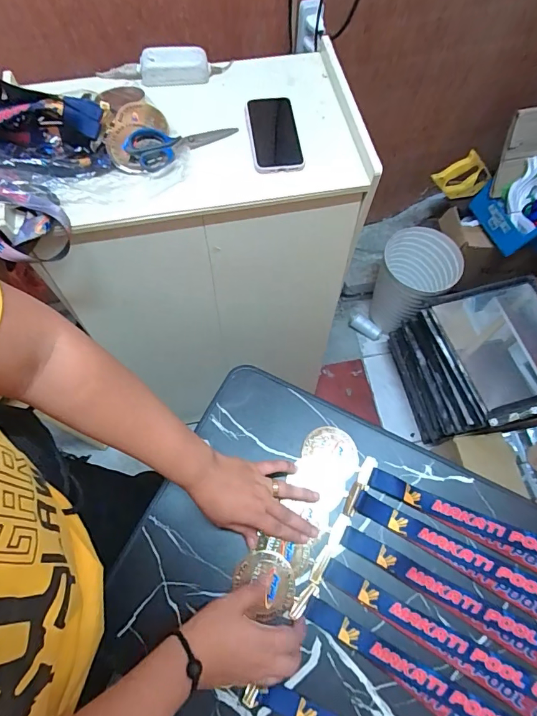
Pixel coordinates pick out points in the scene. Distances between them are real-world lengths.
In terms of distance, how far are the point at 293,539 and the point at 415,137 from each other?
1128mm

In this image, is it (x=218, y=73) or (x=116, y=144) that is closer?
(x=116, y=144)

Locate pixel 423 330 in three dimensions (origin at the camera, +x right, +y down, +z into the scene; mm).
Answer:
(434, -78, 1192)

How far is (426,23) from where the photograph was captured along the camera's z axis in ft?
2.986

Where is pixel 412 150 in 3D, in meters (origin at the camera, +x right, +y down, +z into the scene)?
(0.416, -0.599, 1.230)

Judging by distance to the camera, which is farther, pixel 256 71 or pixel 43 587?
pixel 256 71

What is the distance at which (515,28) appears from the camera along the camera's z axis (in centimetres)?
100.0

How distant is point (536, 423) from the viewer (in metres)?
1.195

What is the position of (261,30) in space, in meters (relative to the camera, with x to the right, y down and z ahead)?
(-0.014, -0.694, 0.900)

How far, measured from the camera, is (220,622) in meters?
0.429

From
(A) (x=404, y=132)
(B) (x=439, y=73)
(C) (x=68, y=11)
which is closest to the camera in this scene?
(C) (x=68, y=11)

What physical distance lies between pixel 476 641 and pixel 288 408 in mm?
357

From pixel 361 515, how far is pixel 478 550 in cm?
15.0

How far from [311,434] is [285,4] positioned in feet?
2.802

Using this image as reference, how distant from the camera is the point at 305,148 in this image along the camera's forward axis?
2.479 ft

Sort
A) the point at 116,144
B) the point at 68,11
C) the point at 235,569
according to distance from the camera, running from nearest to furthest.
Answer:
the point at 235,569, the point at 116,144, the point at 68,11

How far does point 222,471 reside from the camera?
19.44 inches

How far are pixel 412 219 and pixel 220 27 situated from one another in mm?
848

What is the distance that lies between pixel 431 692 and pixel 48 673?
41.4 cm

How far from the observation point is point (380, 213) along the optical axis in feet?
4.734

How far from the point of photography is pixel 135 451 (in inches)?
16.98

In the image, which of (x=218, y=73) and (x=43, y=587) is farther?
(x=218, y=73)

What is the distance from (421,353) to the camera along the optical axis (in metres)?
1.218
